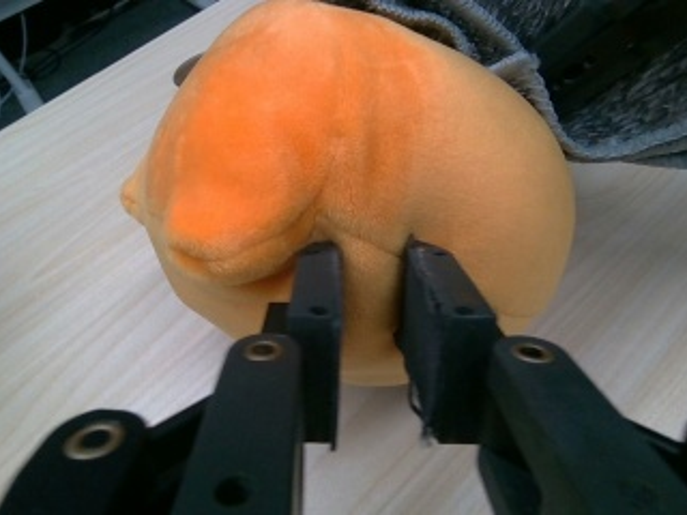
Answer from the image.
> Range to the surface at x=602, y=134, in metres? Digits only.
0.149
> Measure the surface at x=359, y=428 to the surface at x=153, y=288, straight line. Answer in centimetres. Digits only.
12.4
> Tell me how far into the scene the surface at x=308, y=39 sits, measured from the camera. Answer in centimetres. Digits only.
9.8
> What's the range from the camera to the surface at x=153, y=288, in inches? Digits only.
9.0
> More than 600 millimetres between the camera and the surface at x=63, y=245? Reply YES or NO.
NO.
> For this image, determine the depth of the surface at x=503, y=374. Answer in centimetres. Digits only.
6.9
